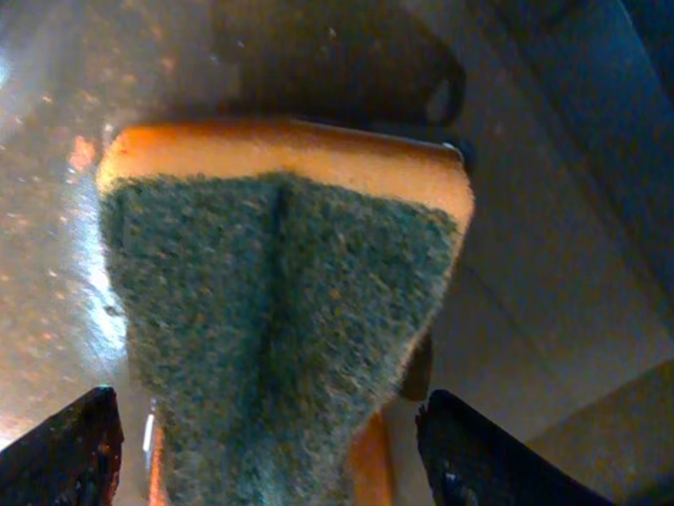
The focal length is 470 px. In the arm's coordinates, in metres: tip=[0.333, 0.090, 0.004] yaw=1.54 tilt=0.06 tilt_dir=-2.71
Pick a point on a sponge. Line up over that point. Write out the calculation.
Sponge: pixel (285, 224)
Where the gripper would land: (266, 413)
Offset right in the image ≈ 0.003 m
Offset up in the image ≈ 0.045 m
Image right, in the arm's axes = (cos(yaw), sin(yaw)) = (cos(1.54), sin(1.54)) = (0.031, 1.000)
Image up, in the arm's axes = (-sin(yaw), cos(yaw)) = (-1.000, 0.031)
Move = offset right * image right + offset up * image up = 0.003 * (0.031, 1.000) + 0.045 * (-1.000, 0.031) = (-0.045, 0.004) m
New position = tip + move = (0.333, 0.090) + (-0.045, 0.004) = (0.288, 0.094) m
Distance to move = sqrt((-0.045)^2 + 0.004^2) = 0.045 m
Lined up before moving (within 0.02 m)? 0.045 >= 0.02, so no
